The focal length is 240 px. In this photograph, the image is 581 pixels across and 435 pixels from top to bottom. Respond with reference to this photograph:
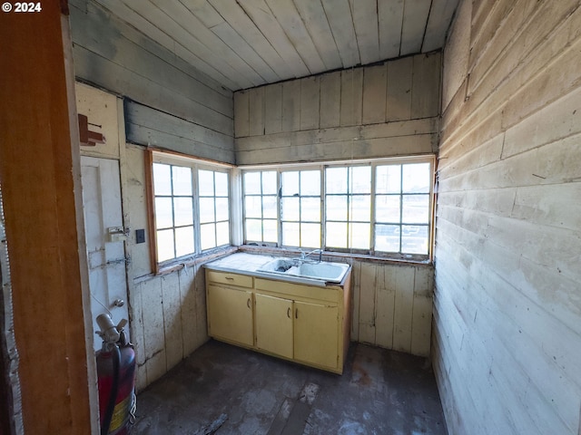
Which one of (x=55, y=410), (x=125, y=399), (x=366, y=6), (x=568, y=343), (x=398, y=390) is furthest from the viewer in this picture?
(x=398, y=390)

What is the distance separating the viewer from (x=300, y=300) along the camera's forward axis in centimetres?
206

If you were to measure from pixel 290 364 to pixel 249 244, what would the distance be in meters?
1.40

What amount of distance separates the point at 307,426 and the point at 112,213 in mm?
1943

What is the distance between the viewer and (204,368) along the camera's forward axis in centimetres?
212

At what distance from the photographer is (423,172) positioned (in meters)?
2.21

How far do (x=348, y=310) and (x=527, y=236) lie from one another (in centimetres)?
171

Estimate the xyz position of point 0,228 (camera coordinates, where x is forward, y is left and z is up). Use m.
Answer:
(0.35, 0.43, -0.02)

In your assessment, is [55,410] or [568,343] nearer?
[55,410]

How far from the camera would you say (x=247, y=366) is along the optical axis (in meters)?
2.14

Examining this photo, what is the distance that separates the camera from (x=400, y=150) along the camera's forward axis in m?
2.19

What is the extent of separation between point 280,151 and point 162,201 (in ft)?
4.24

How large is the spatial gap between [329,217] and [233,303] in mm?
1306

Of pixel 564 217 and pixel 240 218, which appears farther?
pixel 240 218

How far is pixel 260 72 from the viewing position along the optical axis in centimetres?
236

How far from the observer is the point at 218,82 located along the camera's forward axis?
253cm

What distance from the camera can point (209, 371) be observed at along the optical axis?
2.09 metres

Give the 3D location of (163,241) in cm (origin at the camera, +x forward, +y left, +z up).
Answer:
(211, 112, -21)

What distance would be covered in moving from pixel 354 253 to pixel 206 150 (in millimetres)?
1850

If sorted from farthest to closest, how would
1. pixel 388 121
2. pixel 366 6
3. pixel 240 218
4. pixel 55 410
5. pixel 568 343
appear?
pixel 240 218 → pixel 388 121 → pixel 366 6 → pixel 568 343 → pixel 55 410

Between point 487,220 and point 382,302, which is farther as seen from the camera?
point 382,302

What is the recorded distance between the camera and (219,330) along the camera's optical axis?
2432 mm

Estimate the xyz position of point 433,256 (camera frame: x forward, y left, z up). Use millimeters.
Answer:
(2172, -1302, -351)
